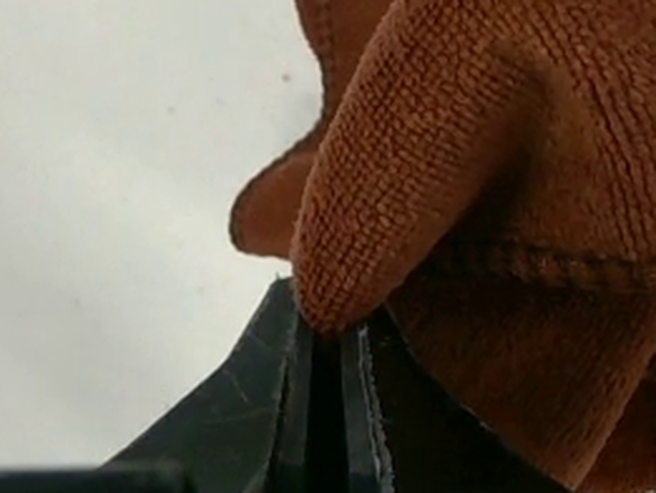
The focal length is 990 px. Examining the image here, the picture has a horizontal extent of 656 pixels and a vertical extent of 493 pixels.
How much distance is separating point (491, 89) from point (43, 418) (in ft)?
1.255

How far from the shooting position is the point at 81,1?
0.360 m

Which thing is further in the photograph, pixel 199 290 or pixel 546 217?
pixel 199 290

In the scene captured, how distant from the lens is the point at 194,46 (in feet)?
1.084

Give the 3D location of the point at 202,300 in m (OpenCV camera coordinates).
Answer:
(-0.046, 0.019, 0.366)

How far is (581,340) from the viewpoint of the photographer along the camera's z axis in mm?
139

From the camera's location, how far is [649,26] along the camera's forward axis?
0.116 metres

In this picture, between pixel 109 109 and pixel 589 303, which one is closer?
pixel 589 303

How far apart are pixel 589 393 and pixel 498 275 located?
0.86 inches

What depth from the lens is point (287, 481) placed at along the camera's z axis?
77 mm

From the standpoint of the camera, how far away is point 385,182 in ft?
0.412

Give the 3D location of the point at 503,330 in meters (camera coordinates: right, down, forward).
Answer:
(0.025, 0.012, 0.142)

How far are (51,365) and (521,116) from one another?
357 millimetres

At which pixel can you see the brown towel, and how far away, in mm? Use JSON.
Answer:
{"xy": [647, 66], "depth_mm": 118}

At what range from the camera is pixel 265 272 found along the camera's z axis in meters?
0.341

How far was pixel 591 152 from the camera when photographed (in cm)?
12.4

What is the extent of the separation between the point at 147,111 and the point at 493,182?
243mm
